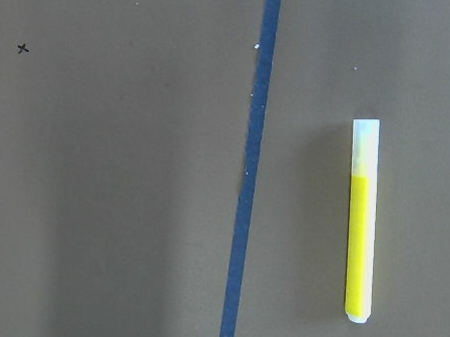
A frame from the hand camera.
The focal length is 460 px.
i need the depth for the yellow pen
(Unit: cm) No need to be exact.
29
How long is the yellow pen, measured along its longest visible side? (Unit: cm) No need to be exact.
13
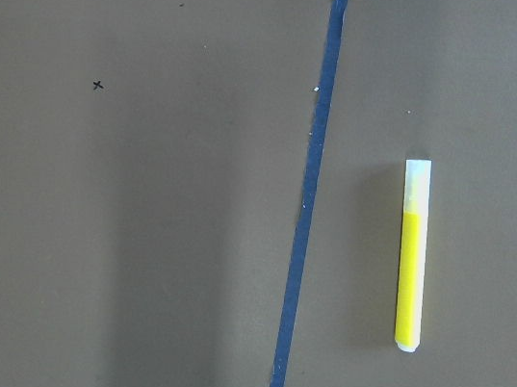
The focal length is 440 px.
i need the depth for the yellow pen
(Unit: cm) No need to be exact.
30
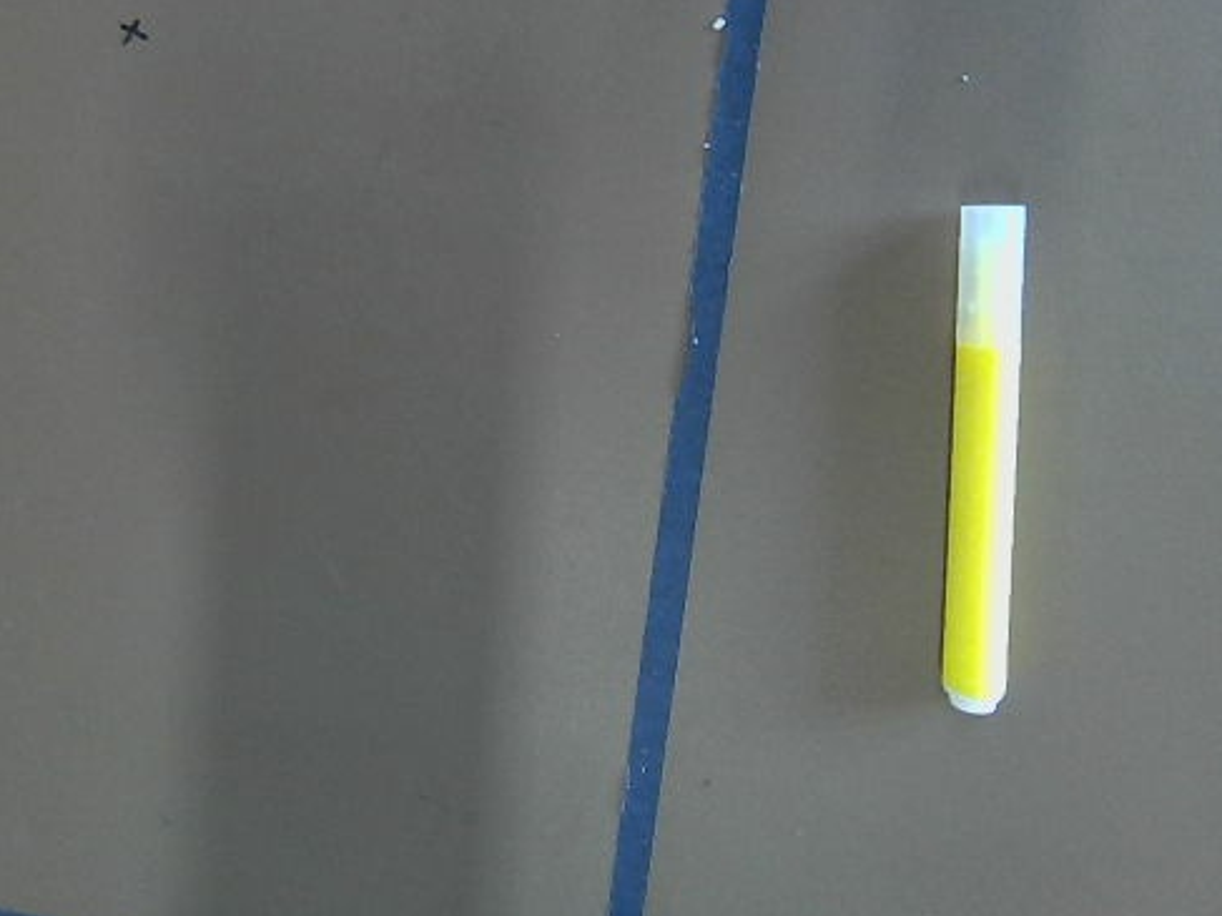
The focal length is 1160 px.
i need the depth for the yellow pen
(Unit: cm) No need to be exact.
29
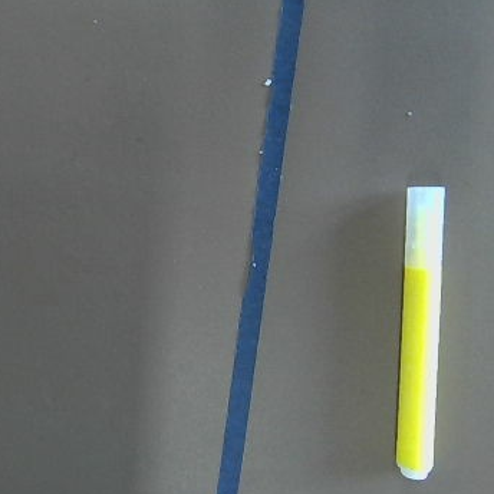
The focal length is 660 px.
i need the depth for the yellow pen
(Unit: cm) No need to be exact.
29
